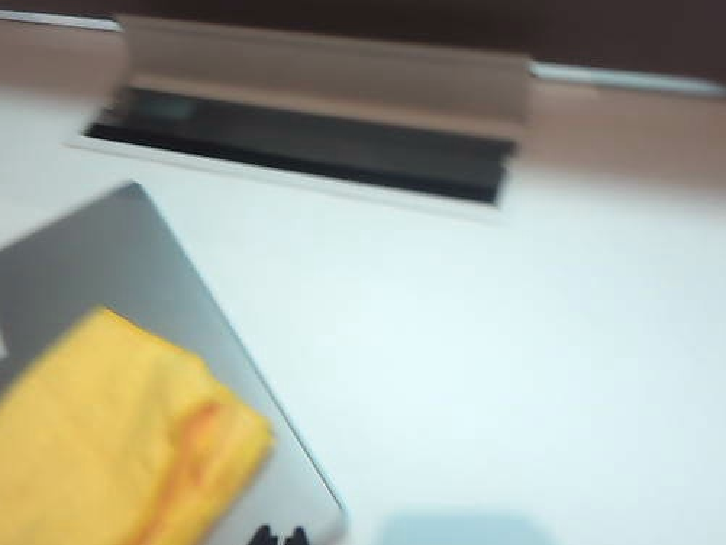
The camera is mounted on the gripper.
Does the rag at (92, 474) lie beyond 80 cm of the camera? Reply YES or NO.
NO

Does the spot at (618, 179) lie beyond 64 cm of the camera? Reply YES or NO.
NO

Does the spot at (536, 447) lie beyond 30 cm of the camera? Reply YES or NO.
YES

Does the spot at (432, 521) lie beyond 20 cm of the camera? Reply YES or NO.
YES

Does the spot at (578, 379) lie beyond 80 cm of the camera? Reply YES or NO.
NO

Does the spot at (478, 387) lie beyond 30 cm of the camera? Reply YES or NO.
YES

